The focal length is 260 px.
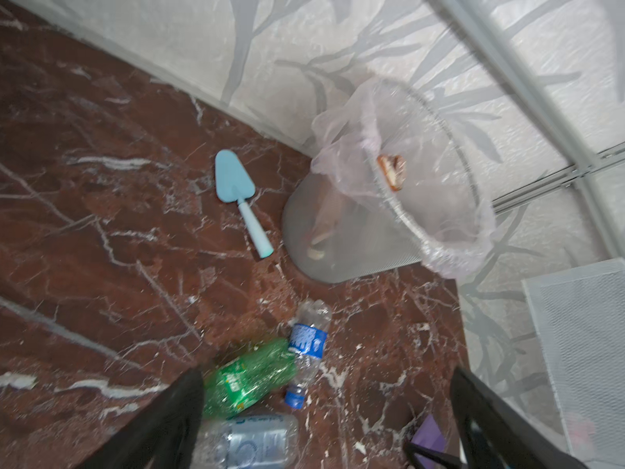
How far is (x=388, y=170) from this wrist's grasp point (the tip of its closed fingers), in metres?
0.34

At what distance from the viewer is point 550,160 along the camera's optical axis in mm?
652

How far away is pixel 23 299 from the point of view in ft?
1.06

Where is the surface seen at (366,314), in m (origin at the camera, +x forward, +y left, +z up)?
(0.579, -0.122, -0.166)

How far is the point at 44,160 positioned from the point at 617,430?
3.510 feet

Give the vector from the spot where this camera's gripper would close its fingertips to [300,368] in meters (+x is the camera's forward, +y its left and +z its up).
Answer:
(0.332, 0.022, -0.151)

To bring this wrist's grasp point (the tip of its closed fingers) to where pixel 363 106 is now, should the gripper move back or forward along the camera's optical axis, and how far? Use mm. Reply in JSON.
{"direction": "forward", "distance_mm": 217}

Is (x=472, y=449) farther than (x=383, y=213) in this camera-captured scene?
No

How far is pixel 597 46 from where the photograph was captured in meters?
0.42

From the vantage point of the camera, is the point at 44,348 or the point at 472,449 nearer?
the point at 472,449

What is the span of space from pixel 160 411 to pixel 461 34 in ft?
1.95

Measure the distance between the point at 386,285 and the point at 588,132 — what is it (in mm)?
564

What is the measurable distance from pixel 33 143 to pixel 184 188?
0.19m

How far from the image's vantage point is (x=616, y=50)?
1.396 ft

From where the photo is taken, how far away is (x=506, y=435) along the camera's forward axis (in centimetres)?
6.3

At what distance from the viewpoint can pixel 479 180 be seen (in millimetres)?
428

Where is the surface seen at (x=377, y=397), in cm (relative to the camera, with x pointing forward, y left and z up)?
(52.4, -13.2, -30.6)

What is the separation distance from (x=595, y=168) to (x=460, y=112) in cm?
39.4

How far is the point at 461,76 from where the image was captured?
49.6cm

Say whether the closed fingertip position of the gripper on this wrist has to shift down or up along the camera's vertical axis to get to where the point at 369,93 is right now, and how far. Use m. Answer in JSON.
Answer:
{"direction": "up", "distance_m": 0.214}

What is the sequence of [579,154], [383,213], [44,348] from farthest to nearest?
[579,154]
[44,348]
[383,213]

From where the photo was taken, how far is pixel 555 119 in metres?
0.51

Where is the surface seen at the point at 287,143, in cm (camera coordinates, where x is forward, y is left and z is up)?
(62.5, 5.6, 20.0)

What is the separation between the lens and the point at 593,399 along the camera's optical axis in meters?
0.52

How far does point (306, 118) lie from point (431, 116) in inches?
11.13

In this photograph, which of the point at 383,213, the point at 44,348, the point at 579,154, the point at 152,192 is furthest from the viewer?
the point at 579,154

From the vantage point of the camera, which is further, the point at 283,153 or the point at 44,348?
the point at 283,153
